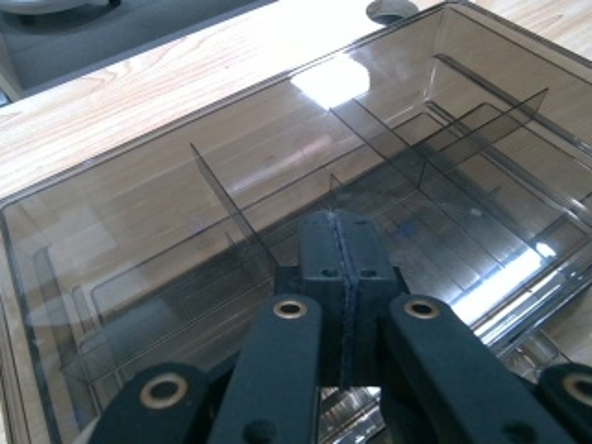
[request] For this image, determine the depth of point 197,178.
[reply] approximately 0.179 m
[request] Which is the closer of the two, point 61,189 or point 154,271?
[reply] point 61,189
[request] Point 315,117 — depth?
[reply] approximately 0.196 m
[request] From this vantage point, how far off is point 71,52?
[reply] approximately 1.329 m
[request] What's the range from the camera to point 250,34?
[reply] approximately 0.365 m
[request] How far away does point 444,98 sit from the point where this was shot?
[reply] approximately 0.227 m
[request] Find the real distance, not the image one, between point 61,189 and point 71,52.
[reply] approximately 1.477 m
